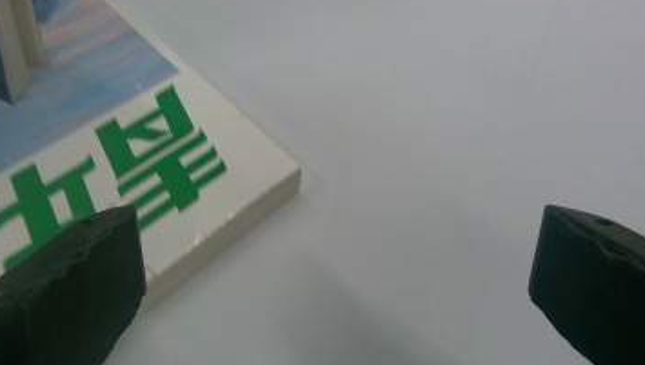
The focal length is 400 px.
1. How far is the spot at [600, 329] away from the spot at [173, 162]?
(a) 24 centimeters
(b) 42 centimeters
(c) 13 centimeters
(c) 13 centimeters
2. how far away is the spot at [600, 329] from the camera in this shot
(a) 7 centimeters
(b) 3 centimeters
(a) 7 centimeters
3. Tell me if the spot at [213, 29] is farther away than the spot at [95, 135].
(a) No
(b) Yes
(b) Yes
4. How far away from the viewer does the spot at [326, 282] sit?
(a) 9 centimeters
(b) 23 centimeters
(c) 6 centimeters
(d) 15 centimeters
(d) 15 centimeters
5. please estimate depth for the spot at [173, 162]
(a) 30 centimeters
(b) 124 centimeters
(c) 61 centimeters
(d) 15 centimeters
(d) 15 centimeters
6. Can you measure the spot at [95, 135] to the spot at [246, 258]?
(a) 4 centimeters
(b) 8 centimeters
(b) 8 centimeters
